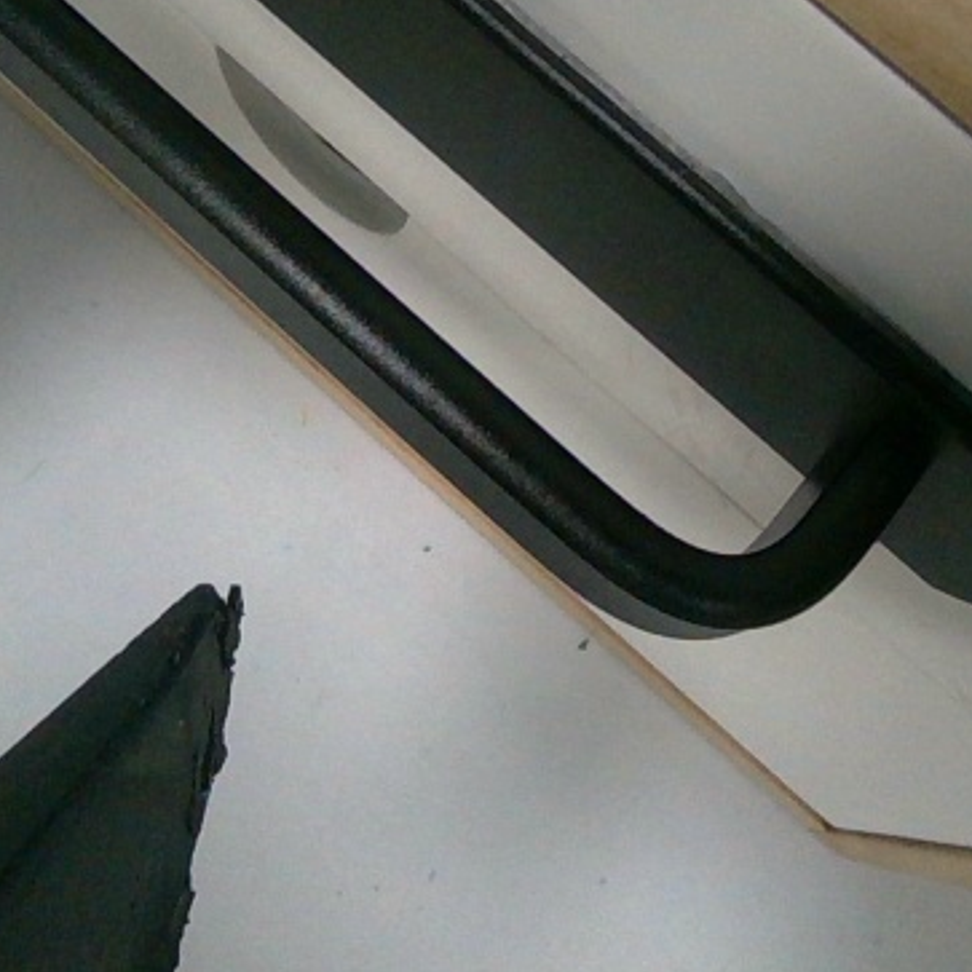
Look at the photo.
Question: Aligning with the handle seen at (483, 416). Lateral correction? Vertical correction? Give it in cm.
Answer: 1.3 cm left, 1.7 cm up.

